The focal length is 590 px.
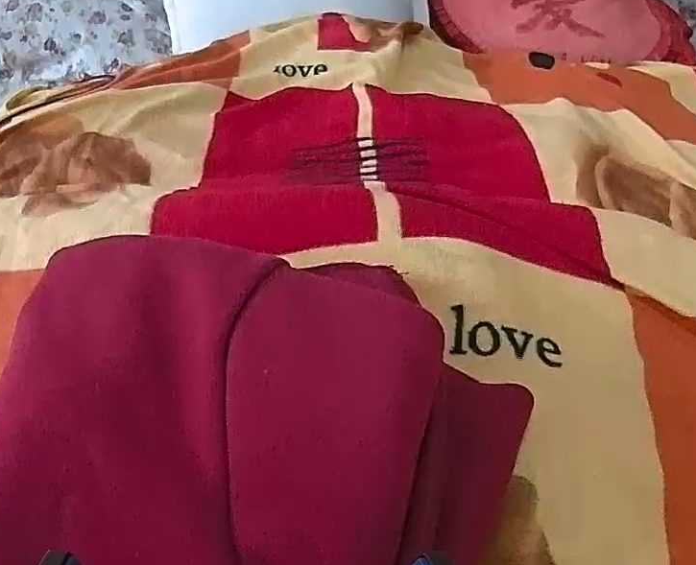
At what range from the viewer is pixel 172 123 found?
1.630 feet

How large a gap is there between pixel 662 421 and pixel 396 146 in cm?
29.0

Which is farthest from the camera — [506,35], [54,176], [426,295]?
[506,35]

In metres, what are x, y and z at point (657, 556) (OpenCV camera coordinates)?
(0.134, 0.102, 0.202)

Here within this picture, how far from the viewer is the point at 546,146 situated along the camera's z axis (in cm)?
43.7

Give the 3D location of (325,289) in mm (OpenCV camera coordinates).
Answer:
(-8, 3, 219)

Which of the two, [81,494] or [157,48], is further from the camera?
[157,48]

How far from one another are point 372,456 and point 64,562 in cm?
9.5

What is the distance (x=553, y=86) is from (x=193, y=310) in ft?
1.484

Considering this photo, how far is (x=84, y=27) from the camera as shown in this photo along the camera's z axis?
87.0 centimetres

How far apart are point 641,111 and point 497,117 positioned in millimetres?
160

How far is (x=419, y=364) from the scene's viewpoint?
0.192 meters

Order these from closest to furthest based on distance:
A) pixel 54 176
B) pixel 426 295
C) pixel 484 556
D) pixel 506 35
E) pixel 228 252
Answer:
pixel 484 556 → pixel 228 252 → pixel 426 295 → pixel 54 176 → pixel 506 35

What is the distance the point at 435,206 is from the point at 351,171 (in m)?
0.145

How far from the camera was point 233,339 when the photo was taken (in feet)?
0.674

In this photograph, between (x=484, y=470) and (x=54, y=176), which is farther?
(x=54, y=176)

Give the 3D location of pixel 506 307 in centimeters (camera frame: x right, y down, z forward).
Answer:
(7.7, 1.0, 28.0)

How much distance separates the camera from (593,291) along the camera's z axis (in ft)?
0.982

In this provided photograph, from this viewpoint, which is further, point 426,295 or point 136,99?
point 136,99

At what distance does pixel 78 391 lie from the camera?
0.201 m

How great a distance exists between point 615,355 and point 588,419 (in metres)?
0.045

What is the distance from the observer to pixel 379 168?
45.0cm

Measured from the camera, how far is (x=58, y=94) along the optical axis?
1.994ft
